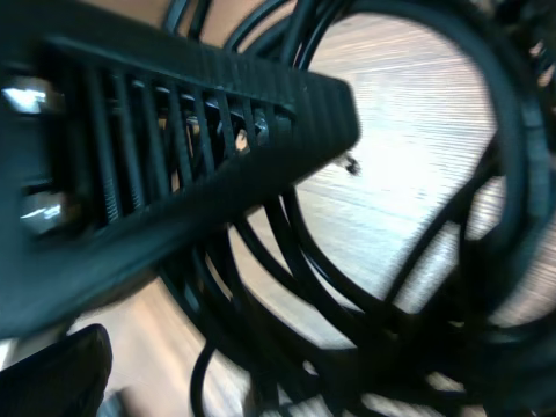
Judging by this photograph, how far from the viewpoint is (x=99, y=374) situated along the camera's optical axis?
9.1cm

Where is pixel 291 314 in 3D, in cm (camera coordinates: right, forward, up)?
(1.2, 32.3, -9.1)

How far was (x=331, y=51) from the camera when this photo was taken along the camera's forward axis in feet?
1.223

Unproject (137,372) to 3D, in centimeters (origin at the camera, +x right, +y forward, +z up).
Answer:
(-18.4, 50.0, -21.5)

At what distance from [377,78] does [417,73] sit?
4.0 cm

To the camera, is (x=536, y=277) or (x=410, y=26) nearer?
(x=536, y=277)

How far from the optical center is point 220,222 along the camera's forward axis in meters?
0.073

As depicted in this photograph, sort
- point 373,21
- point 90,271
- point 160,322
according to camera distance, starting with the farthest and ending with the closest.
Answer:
point 160,322 > point 373,21 > point 90,271

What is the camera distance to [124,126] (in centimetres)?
6.9

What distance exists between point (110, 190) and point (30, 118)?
0.056 feet

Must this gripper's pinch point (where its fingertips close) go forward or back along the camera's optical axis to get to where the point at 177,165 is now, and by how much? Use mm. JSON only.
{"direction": "back", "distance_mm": 22}

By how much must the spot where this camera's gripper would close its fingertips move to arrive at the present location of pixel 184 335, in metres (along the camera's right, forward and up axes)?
(-0.111, 0.342, -0.111)

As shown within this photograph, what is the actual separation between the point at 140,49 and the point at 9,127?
2.6 centimetres

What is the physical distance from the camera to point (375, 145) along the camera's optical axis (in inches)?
11.85

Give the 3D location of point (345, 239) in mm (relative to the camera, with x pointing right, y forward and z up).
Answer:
(54, 299, -25)

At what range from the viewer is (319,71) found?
1.250 feet

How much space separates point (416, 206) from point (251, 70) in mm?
211

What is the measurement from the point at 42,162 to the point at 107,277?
0.022 meters

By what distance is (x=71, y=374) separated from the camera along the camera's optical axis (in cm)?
8.0

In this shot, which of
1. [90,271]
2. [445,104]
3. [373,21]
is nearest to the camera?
[90,271]

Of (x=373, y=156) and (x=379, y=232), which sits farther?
(x=373, y=156)

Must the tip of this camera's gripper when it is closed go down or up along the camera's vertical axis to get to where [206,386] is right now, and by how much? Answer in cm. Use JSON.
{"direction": "down", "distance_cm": 14.6}

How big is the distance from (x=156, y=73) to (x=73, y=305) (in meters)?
0.043

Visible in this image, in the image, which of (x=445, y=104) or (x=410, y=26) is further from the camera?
(x=410, y=26)

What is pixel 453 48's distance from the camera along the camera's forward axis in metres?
0.270

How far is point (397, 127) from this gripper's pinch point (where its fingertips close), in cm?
23.5

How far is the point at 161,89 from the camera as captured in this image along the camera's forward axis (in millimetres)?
73
